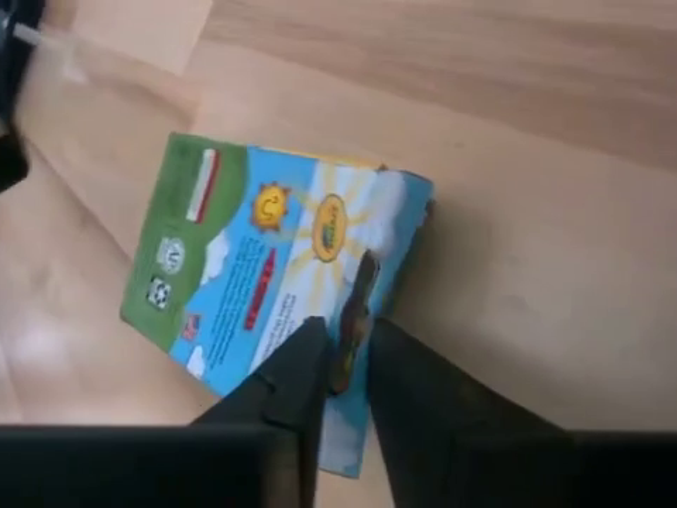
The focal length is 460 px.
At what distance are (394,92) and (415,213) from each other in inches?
2.23

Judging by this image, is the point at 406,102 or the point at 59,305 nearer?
the point at 406,102

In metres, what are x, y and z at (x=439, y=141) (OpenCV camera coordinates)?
(0.028, -0.031, 0.130)

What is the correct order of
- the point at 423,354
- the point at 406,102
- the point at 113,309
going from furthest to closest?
the point at 113,309 → the point at 406,102 → the point at 423,354

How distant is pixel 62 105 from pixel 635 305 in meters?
0.375

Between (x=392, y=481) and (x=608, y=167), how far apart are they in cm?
8.0

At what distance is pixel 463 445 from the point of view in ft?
0.186

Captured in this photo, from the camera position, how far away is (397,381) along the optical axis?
81 millimetres

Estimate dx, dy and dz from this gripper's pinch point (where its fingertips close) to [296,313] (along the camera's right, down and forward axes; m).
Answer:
(-0.014, -0.005, 0.001)

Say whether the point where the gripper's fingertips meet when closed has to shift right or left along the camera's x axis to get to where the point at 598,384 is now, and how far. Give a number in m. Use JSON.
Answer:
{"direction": "right", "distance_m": 0.050}

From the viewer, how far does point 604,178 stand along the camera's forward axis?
0.103m

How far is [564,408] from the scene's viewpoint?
100mm

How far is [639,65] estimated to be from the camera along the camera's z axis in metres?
0.103

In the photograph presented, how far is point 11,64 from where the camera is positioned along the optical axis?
40.7cm

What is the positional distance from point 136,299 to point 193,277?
35 mm

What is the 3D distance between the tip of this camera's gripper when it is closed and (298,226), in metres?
0.030

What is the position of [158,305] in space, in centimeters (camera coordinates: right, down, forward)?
(-6.0, 1.7, 14.8)

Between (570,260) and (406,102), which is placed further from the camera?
(406,102)

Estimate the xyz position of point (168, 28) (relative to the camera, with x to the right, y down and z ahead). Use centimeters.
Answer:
(-9.2, -12.2, 24.2)

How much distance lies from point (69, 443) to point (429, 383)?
0.053 meters

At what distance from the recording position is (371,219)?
0.335ft

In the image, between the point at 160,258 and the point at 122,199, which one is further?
the point at 122,199

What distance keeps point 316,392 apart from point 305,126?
0.114 meters

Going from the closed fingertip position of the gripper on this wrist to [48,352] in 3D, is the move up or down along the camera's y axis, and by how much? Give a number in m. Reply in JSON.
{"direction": "down", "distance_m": 0.041}

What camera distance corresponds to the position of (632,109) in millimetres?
102

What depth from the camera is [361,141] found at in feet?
0.481

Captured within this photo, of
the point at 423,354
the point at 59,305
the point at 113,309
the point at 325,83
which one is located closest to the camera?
the point at 423,354
